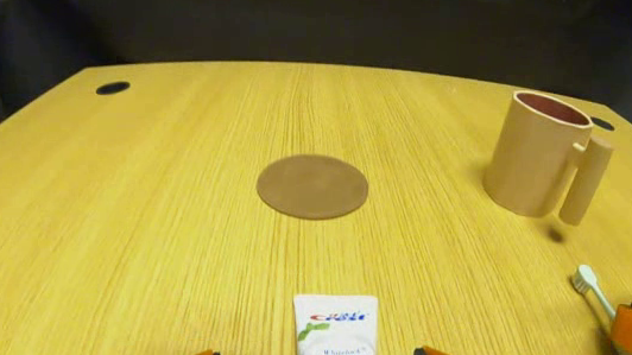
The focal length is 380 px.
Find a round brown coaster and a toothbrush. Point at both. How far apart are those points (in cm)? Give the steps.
Round brown coaster: at (313, 188), depth ≈ 30.5 cm
Toothbrush: at (596, 299), depth ≈ 21.6 cm
Gap in the image plane ≈ 22.9 cm
Depth gap = 30.5 - 21.6 = 8.9 cm
Distance = √(gap in the image plane² + depth gap²) = √(22.9² + 8.9²) = 24.6 cm
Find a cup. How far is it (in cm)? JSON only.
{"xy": [538, 153], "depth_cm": 25.4}
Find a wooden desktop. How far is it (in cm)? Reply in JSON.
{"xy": [100, 246], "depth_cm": 23.2}
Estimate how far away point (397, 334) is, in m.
0.197
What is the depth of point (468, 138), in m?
0.403
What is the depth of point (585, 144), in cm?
23.2
